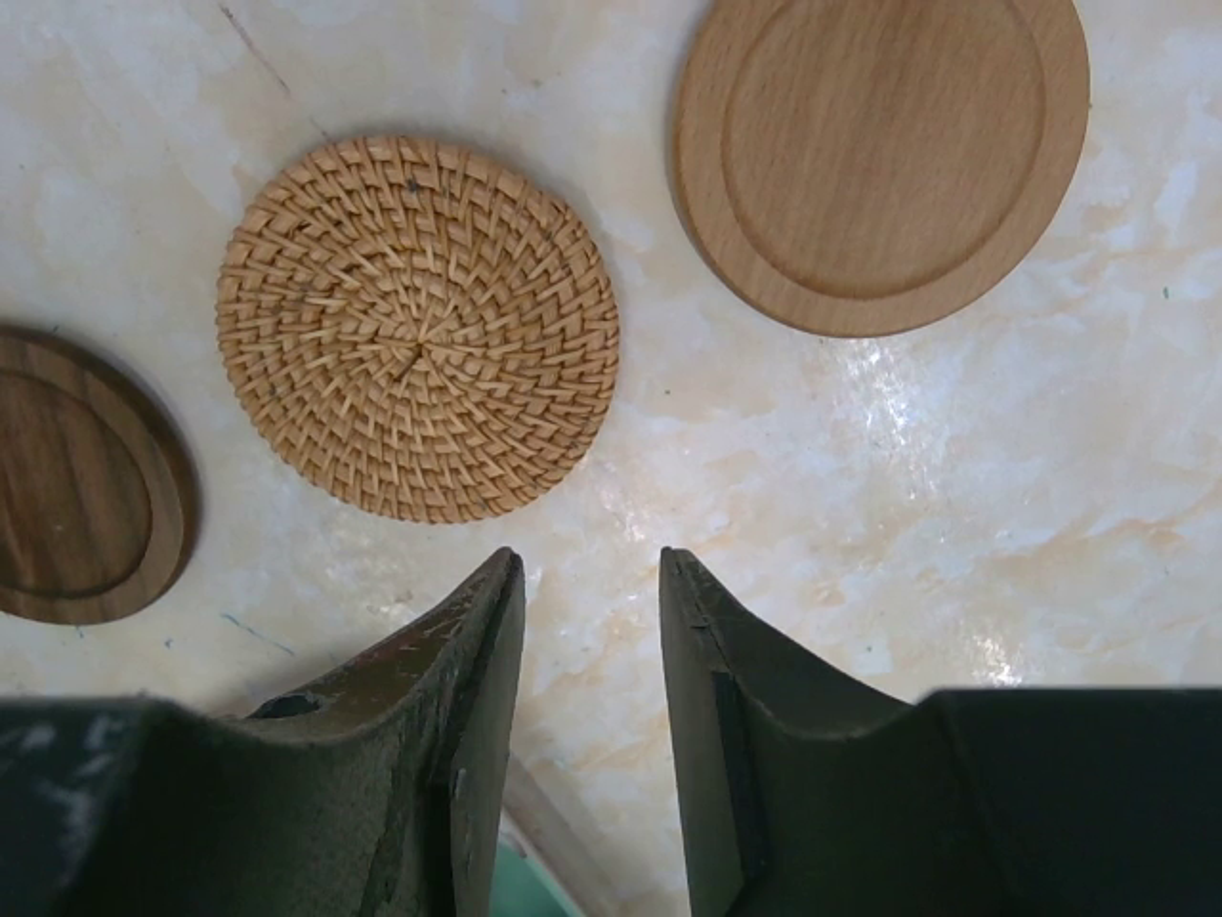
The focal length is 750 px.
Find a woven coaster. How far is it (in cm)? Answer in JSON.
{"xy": [417, 325], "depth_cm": 18.4}
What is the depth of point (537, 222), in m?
0.173
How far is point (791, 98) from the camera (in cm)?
16.1
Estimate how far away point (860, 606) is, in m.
0.217
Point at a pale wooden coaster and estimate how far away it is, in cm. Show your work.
Location: (879, 153)
Edge pixels: (673, 169), (1075, 169)
Size in the image = 1075 − 673 = 402 px
True size ≈ 8.9 cm
Depth = focal length × true size / size in the image = 750 × 8.9 / 402 = 16.6 cm
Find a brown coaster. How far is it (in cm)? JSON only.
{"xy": [79, 478], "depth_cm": 20.2}
